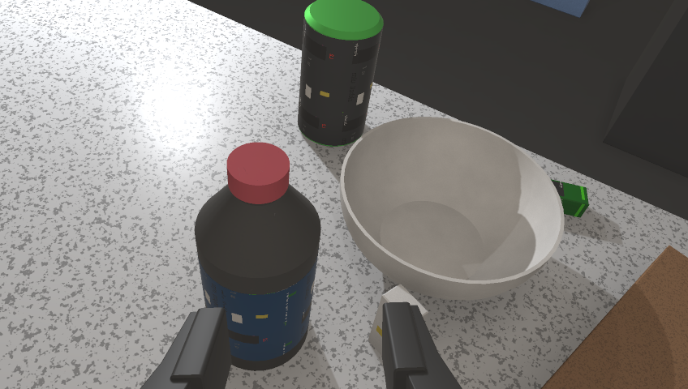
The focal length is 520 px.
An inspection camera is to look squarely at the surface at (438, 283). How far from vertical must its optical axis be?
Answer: 87 degrees
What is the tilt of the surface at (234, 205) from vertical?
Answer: 34 degrees
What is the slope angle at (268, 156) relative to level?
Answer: 0 degrees
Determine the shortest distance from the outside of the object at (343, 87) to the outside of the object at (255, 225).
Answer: 0.158 m
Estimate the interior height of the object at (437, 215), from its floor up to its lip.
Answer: 0.062 m
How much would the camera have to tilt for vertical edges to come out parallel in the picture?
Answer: 47 degrees
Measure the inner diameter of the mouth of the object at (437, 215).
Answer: 0.159 m
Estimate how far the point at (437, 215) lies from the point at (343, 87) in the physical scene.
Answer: 0.135 m
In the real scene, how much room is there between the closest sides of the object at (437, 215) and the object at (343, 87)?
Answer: 0.049 m
